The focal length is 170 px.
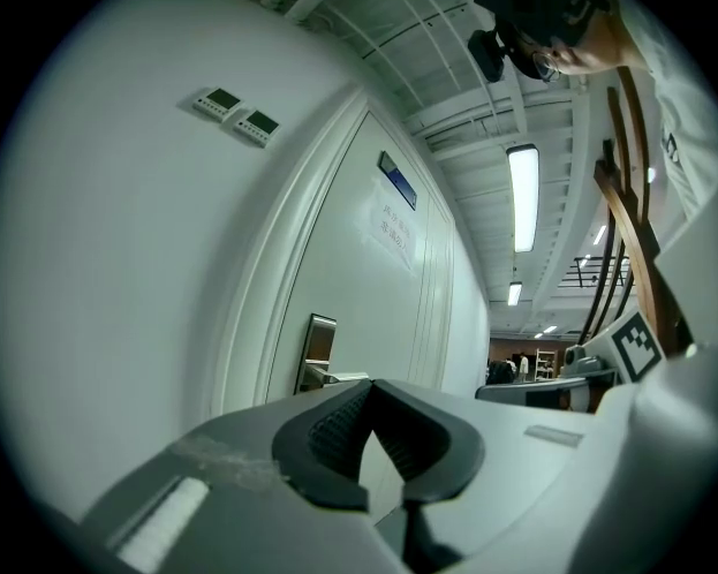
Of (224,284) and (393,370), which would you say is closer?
(224,284)

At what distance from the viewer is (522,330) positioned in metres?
4.140

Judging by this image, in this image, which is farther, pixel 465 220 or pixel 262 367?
pixel 465 220

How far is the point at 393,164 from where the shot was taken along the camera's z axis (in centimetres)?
64.9

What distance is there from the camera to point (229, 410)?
228mm

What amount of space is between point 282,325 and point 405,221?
61.1 cm

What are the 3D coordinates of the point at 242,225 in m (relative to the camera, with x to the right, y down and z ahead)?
(-0.214, -0.114, 0.279)

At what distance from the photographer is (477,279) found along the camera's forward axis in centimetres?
202.0

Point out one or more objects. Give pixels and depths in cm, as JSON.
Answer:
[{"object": "lock plate", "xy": [318, 350], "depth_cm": 37.9}]

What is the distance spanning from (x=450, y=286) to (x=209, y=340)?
113.4 cm

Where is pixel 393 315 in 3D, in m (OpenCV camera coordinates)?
(0.123, 0.101, 0.605)

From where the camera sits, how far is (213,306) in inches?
9.54

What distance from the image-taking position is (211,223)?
0.789 ft

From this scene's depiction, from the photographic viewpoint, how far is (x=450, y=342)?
1077 mm

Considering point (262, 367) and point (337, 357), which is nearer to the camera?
point (262, 367)

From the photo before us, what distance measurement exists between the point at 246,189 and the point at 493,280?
3321 millimetres

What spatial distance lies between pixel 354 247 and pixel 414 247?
364mm

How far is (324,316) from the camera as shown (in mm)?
405
